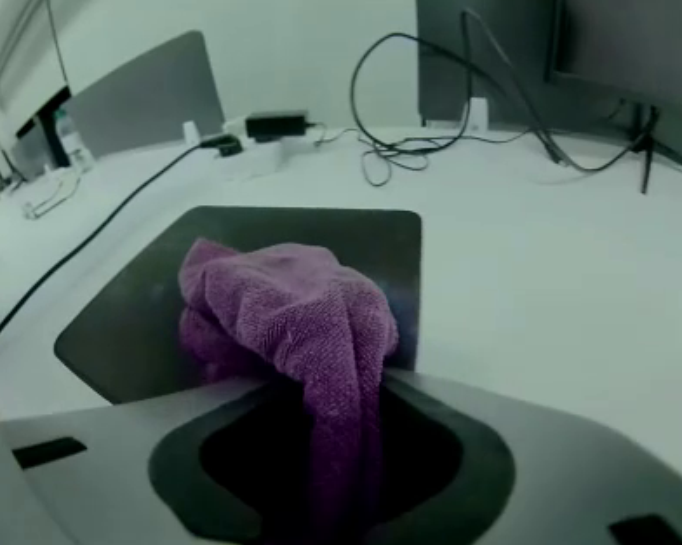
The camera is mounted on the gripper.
(1) Which is closer: the cloth at (293, 312), the spot at (308, 206)?
Solution: The cloth at (293, 312)
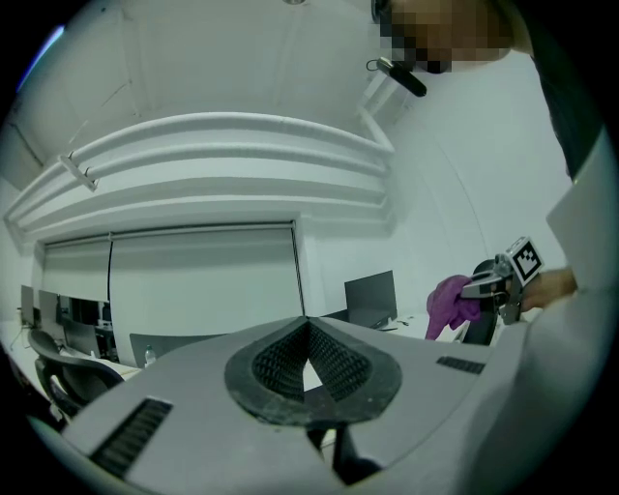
(2) Which is closer: the spot at (325, 250), the spot at (372, 210)?
Solution: The spot at (325, 250)
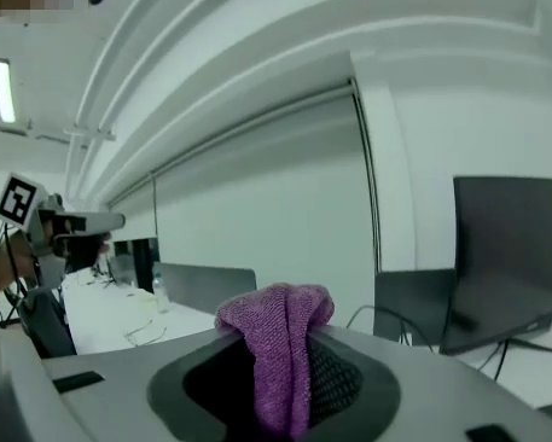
(3) Which is closer: the spot at (139, 342), the spot at (317, 146)?
Solution: The spot at (139, 342)
